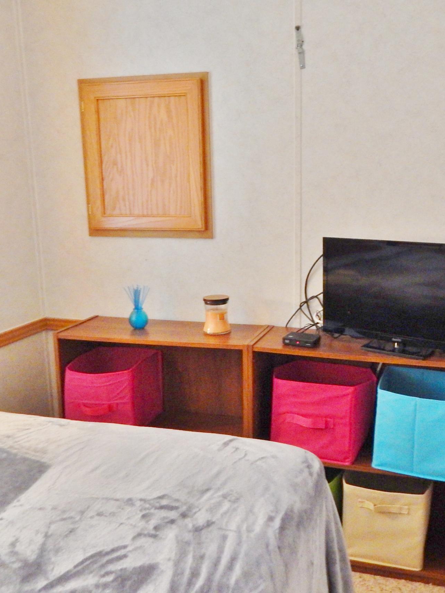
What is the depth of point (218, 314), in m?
2.075
